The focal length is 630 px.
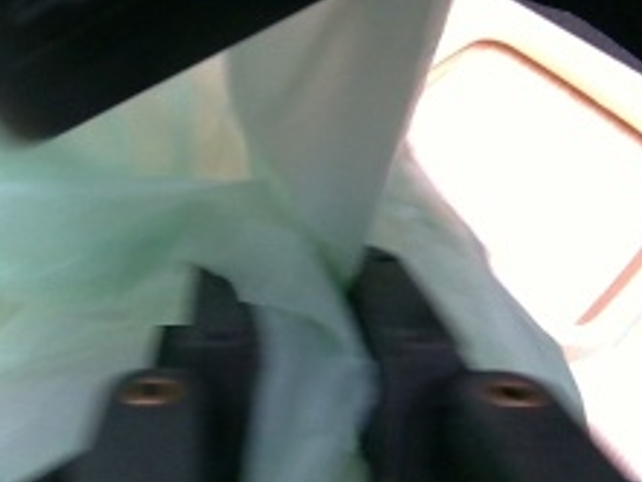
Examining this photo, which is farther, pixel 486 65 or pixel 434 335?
pixel 486 65

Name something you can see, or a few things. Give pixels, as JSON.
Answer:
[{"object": "green bag", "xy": [65, 251]}]

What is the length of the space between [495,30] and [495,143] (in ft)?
0.287

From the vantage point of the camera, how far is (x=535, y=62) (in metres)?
0.385

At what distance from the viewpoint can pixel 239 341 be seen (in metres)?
0.086

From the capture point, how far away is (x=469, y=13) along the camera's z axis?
399mm

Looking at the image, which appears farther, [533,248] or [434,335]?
[533,248]

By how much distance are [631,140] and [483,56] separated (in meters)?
0.092

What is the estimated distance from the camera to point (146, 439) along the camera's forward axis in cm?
6.4

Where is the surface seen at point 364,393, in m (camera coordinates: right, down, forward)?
(0.006, 0.022, 0.090)

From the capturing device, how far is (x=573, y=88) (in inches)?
14.96

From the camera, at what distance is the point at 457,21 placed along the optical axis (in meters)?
0.394

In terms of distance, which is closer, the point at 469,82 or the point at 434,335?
the point at 434,335

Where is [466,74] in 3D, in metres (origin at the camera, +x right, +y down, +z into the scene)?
(0.080, -0.094, 0.372)

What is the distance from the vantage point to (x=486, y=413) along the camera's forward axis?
71 mm

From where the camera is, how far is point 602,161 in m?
0.355

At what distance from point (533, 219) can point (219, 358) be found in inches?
10.68
